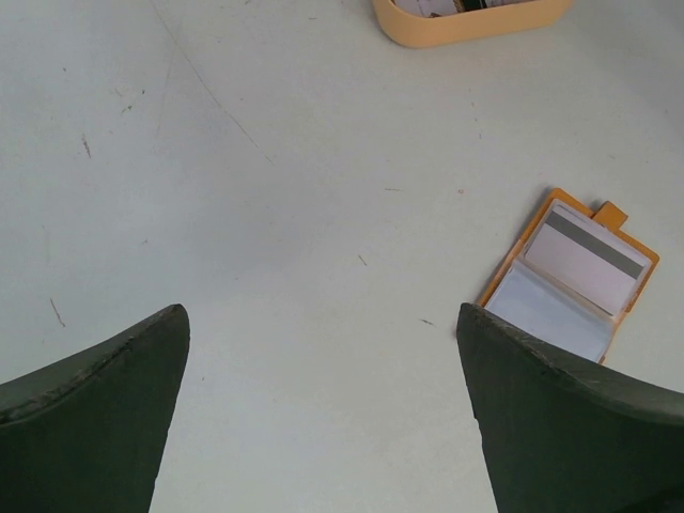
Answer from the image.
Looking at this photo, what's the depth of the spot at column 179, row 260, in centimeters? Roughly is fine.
around 36 centimeters

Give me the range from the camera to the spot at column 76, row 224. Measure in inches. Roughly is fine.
around 14 inches

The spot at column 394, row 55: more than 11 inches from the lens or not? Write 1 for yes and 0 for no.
1

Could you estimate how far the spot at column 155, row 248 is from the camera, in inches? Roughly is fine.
around 14 inches

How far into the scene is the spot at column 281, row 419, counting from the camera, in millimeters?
around 340 millimeters

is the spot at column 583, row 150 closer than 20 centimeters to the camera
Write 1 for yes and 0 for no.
0

